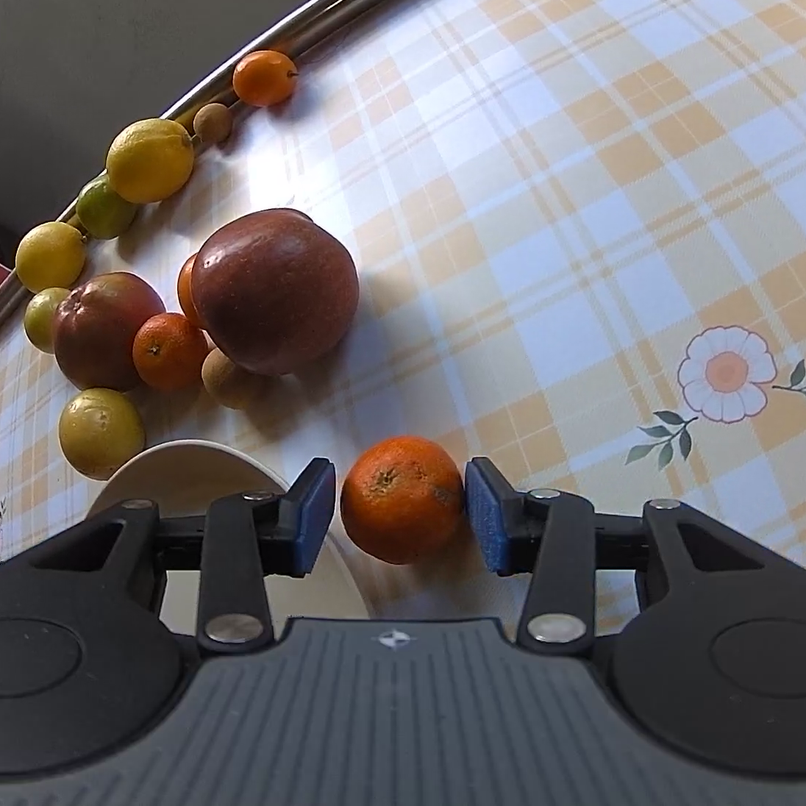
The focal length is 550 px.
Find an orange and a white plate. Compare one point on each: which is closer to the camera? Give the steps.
Orange: pixel (402, 499), depth ≈ 13.3 cm
White plate: pixel (185, 471), depth ≈ 21.8 cm
Comparison: 13.3 < 21.8
Closer: orange
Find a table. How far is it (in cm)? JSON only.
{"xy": [619, 218], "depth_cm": 17.9}
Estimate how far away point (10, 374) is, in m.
0.407
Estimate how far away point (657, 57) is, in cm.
19.2
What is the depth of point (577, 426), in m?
0.163
